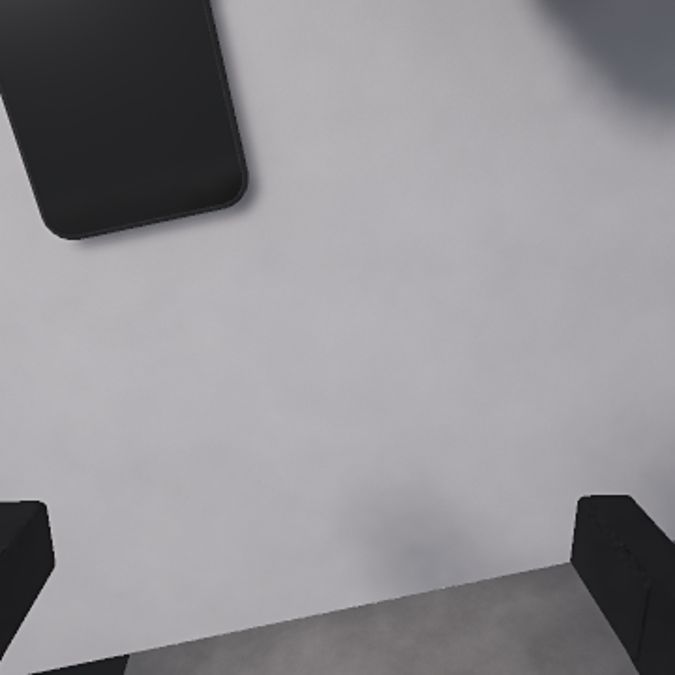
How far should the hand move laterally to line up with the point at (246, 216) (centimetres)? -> 2.3 centimetres to the left.
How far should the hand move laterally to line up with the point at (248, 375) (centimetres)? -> 2.4 centimetres to the left.
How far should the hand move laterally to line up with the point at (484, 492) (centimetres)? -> 7.8 centimetres to the right.
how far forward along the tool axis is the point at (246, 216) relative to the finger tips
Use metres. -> Roughly 0.146 metres.
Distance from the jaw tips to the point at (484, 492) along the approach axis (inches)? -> Roughly 6.0 inches.
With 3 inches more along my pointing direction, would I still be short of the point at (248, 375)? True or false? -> True.
